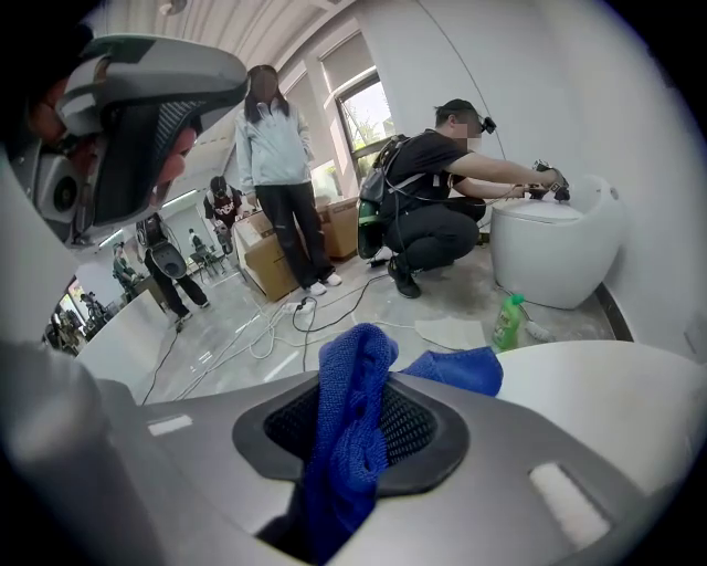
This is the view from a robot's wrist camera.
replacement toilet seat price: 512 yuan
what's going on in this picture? it's a fisheye view of a bright room where a gripper holds a cloth while someone in black crouches at a white toilet and other people stand around in the background.
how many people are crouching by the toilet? just one
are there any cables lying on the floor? yes, there are several cables running across the floor.
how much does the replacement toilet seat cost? 512 yuan
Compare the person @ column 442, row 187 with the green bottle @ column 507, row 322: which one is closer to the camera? the green bottle
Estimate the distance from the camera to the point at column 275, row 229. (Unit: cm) 97.1cm
